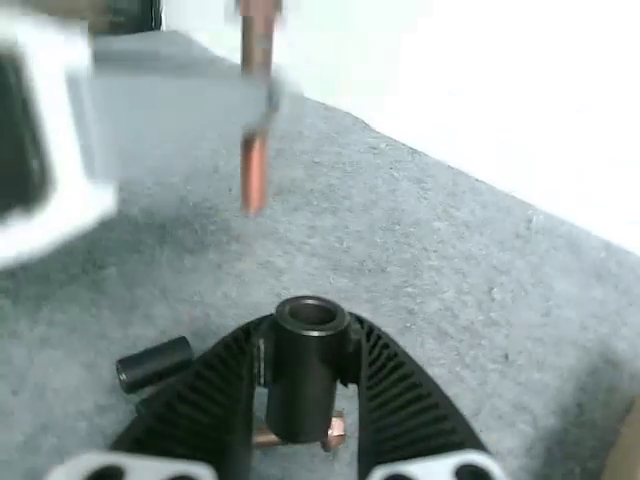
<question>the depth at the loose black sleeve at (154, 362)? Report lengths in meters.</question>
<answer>Maybe 0.213 meters.</answer>
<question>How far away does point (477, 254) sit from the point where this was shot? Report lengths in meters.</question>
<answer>Estimated at 0.354 meters.</answer>
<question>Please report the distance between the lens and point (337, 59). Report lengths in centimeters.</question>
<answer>About 50.9 centimeters.</answer>
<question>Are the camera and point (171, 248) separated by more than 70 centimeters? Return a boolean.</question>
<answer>False</answer>
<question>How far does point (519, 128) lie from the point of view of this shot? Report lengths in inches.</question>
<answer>Maybe 16.6 inches.</answer>
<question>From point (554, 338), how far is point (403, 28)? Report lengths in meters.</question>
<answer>Looks like 0.323 meters.</answer>
